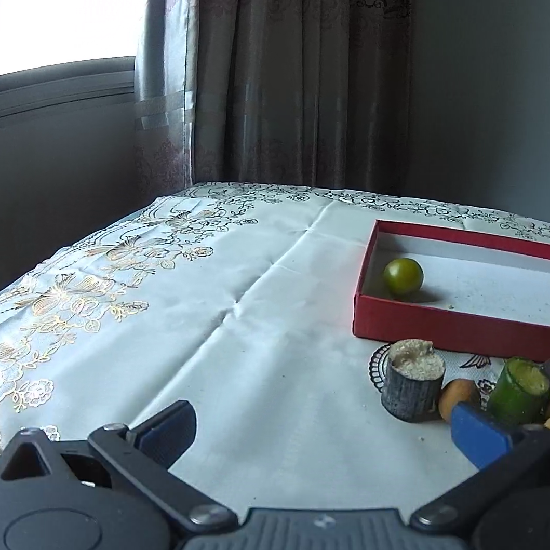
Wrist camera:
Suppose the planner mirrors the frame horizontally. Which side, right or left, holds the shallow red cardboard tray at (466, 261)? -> left
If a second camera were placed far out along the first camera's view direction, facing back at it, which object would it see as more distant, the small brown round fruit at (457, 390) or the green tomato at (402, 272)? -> the small brown round fruit
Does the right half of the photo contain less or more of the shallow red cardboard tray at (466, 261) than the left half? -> more
